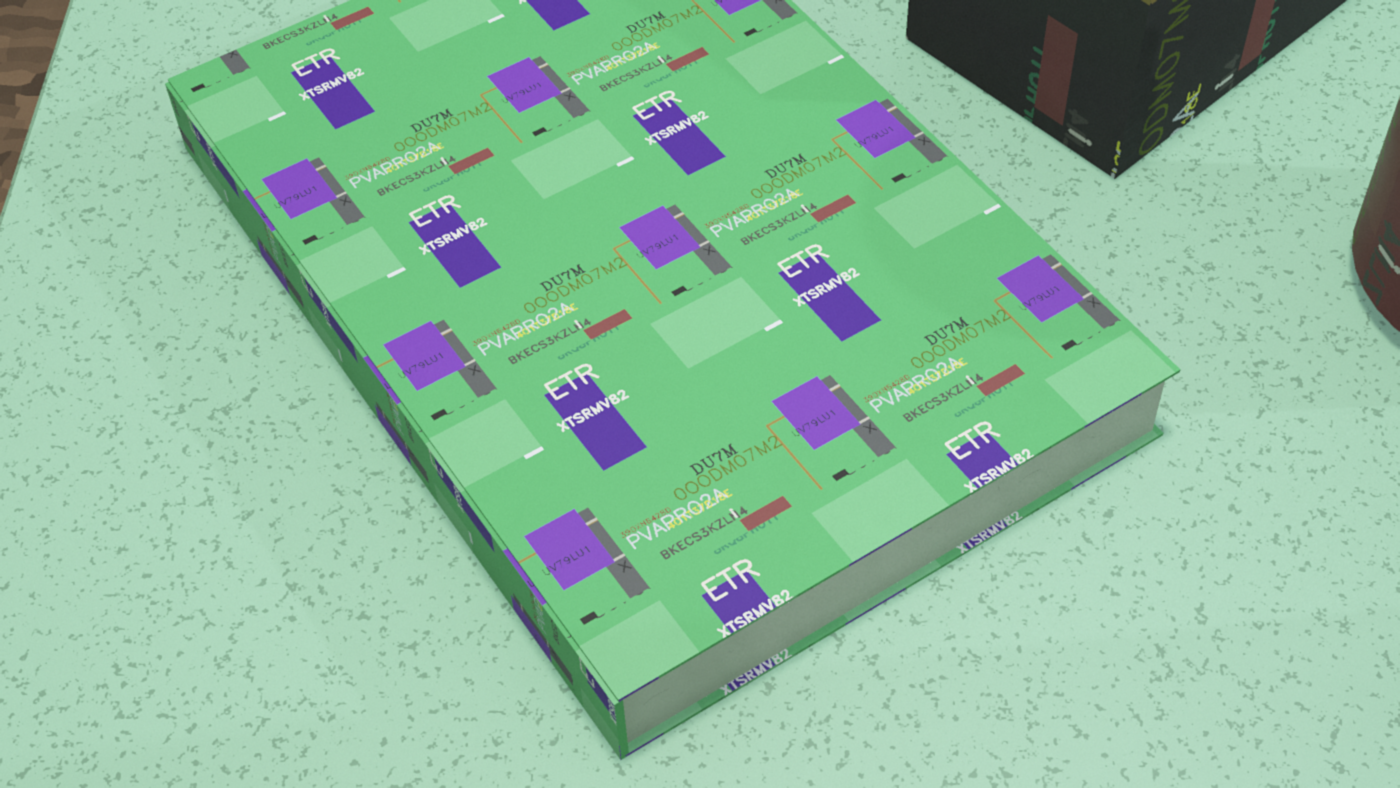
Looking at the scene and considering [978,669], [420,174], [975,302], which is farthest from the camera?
[420,174]

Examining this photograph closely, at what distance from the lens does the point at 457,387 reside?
16.80 inches

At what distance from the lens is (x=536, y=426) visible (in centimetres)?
42.0

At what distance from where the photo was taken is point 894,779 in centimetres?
39.3

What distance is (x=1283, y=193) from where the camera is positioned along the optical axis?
19.21 inches

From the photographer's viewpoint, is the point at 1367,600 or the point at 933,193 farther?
the point at 933,193

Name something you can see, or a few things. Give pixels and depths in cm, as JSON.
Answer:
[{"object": "book", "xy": [667, 317], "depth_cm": 43.7}]

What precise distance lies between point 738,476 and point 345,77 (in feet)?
0.51

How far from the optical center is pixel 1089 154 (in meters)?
0.49

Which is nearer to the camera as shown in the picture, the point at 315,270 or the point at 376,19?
the point at 315,270

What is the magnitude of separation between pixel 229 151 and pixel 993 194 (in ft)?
0.59

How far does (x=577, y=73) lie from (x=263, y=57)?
0.08 meters

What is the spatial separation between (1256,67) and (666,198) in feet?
0.54

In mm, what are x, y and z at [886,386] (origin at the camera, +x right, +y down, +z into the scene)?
(40, -2, 424)

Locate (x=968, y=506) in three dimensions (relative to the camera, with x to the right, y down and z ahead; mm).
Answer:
(56, 24, 415)

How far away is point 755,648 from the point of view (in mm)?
403

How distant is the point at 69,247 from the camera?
48.7 cm

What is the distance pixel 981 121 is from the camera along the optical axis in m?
0.51
